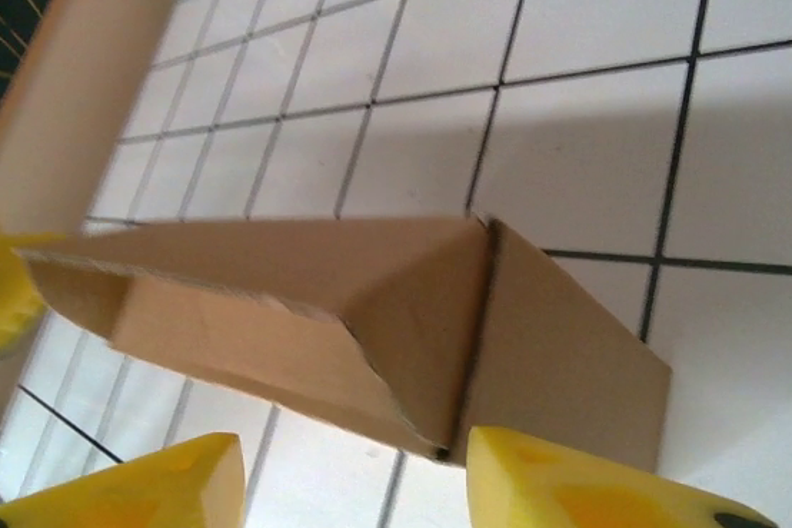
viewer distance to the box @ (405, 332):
10.1 cm.
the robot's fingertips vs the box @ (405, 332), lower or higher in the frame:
Lower.
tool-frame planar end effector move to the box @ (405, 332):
Right 1.0 cm and up 1.5 cm.
